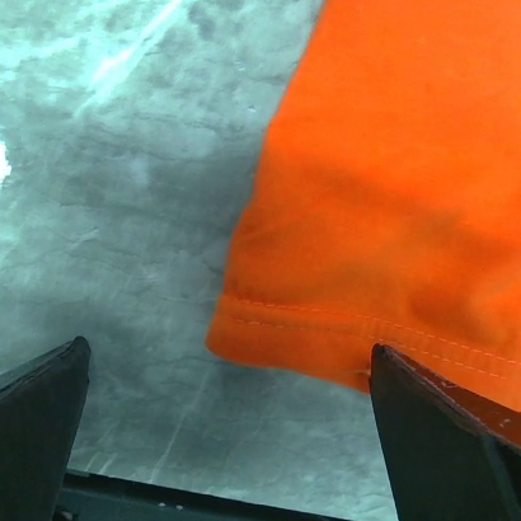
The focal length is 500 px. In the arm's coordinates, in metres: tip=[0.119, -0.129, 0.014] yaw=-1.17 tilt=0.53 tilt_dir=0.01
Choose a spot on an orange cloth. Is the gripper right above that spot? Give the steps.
Orange cloth: at (450, 209)
Where the gripper would land: (224, 344)
Gap right in the picture ≈ 0.068 m
Gap up in the picture ≈ 0.041 m
Picture right, in the arm's axes = (cos(yaw), sin(yaw)) = (cos(-1.17), sin(-1.17)) = (0.390, -0.921)
Picture up, in the arm's axes = (-sin(yaw), cos(yaw)) = (0.921, 0.390)
Move = gap right · picture right + gap up · picture up = 0.068 · (0.390, -0.921) + 0.041 · (0.921, 0.390) = (0.064, -0.047) m
Target = tip + move = (0.119, -0.129) + (0.064, -0.047) = (0.183, -0.176) m
Distance to move = √(0.064² + (-0.047)²) = 0.079 m
Lined up (within 0.02 m)? 0.079 ≥ 0.02, so no
